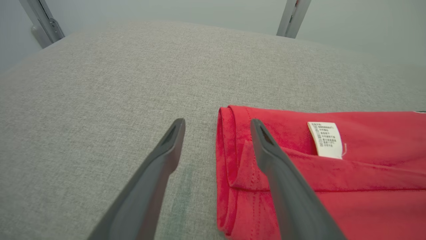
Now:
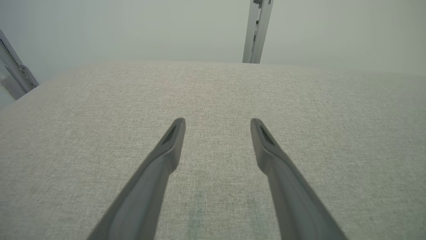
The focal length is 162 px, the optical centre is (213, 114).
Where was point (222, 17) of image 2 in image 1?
out of view
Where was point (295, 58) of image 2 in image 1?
[337, 34]
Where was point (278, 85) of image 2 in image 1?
[327, 53]
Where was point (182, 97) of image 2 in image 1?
[220, 52]
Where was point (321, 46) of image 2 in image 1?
[371, 23]
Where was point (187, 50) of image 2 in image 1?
[219, 12]
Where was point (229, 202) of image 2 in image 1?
hidden
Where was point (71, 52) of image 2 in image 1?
[99, 4]
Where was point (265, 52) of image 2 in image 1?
[305, 23]
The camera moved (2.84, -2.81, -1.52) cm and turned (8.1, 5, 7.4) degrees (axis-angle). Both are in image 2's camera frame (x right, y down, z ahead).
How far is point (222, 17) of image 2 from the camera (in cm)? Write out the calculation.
In image 1: out of view, so can't triangulate
Depth ≈ 57.9 cm
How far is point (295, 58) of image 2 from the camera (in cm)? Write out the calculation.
In image 1: (337, 34)
Lens distortion: too large to triangulate
Depth ≈ 68.3 cm
